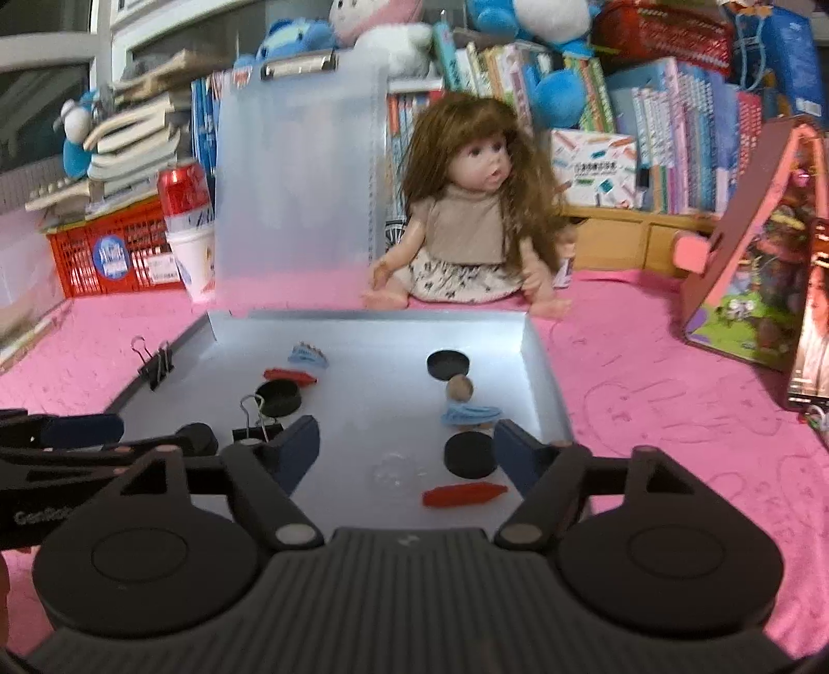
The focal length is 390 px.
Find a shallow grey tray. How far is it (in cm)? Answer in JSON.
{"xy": [378, 406], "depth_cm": 26.4}
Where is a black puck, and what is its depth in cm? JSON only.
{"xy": [444, 363], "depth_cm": 29.7}
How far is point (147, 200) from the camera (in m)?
0.43
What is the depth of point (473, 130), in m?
0.32
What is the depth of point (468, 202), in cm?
37.9
